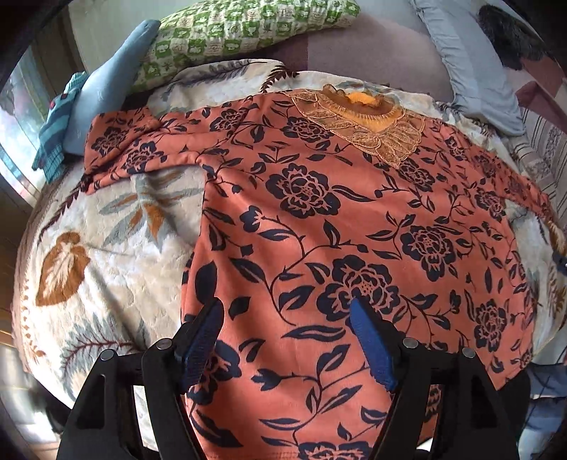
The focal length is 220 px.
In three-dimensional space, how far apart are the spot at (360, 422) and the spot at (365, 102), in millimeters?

~507 mm

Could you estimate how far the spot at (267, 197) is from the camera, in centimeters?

23.5 cm or so.

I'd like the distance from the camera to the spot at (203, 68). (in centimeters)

Maybe 34.0 cm.

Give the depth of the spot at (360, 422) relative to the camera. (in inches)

About 5.5 in from the camera.

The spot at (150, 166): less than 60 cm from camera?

yes

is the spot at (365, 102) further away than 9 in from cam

yes

